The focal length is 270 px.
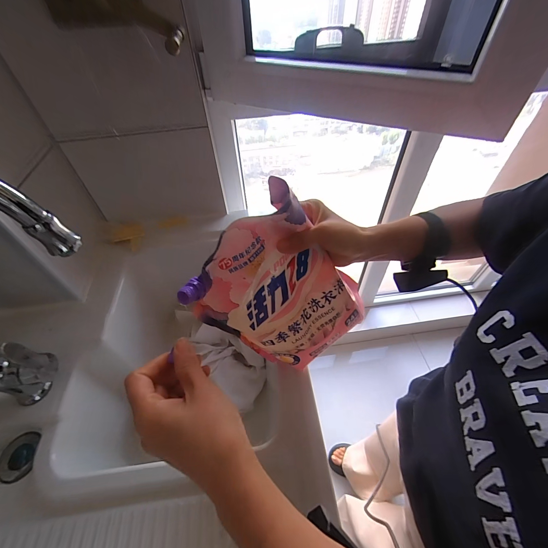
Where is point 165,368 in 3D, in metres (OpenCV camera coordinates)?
(-0.097, 0.085, 0.243)

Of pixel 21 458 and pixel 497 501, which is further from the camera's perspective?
pixel 21 458

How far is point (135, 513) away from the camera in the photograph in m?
0.357

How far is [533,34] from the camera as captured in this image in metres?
0.339

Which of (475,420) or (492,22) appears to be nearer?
(475,420)

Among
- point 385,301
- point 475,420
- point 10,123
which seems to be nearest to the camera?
point 475,420

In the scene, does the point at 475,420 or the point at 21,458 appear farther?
the point at 21,458

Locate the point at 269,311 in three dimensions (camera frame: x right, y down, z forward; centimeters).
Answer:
(-0.6, 4.6, 33.6)

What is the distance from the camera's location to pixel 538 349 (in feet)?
0.586

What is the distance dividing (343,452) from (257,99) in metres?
1.207

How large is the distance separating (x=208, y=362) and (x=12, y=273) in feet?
1.310

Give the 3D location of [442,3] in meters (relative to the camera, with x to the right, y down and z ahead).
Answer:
(0.384, -0.615, 0.619)

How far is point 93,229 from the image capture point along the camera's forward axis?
24.25 inches

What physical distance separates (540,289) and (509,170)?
59.78 inches

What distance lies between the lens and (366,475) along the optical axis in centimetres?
95.4

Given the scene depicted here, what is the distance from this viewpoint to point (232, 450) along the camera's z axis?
18.6cm

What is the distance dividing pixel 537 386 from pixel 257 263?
0.784 ft

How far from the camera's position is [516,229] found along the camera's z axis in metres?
0.258

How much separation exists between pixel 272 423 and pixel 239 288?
1.340 feet

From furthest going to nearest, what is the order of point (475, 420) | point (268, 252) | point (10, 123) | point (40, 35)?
point (10, 123) > point (40, 35) > point (268, 252) > point (475, 420)

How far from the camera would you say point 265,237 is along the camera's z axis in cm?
29.6

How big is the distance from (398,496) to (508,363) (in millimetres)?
719

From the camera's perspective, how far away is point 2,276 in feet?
1.568
